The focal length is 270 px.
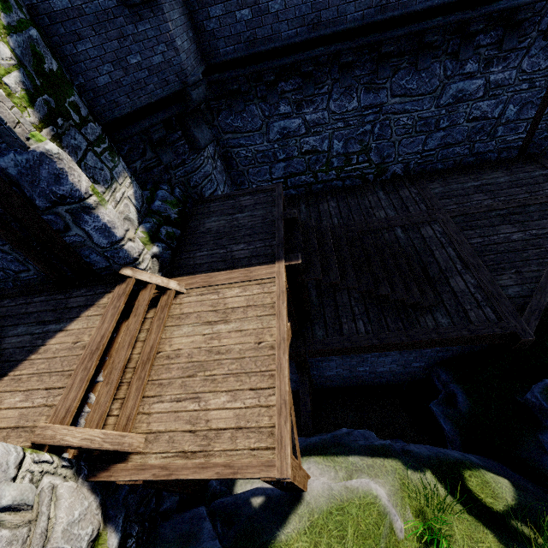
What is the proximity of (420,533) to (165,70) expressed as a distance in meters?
8.80

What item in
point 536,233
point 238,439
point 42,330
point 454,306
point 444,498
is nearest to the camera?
point 238,439

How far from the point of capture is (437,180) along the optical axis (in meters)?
9.07

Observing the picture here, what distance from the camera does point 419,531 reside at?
389 cm

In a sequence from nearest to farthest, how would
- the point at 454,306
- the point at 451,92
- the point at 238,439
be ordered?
the point at 238,439 < the point at 454,306 < the point at 451,92

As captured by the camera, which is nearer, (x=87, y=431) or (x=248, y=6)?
(x=87, y=431)

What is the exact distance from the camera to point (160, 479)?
3135mm

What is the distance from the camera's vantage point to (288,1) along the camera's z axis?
603 centimetres

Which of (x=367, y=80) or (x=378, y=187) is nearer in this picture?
(x=367, y=80)

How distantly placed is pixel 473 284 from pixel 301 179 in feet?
20.0

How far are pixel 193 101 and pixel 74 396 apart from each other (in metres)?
5.78

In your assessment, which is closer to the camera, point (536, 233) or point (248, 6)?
point (248, 6)

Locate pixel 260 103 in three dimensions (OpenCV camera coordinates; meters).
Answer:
(-0.38, -4.94, 7.93)

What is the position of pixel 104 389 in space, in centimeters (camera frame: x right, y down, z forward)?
(-228, 154, 367)

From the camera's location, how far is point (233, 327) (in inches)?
171

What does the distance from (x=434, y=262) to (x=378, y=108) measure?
15.7ft

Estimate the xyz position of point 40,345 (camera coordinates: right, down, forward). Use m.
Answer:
(-3.57, 1.09, 4.20)

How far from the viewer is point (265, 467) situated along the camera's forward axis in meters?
2.98

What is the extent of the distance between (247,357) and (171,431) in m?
1.30

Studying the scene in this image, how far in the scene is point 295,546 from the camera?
3256mm

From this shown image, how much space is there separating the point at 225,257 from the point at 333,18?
599 centimetres

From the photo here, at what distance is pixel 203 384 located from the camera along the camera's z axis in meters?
3.80

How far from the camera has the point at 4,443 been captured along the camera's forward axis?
2635 mm
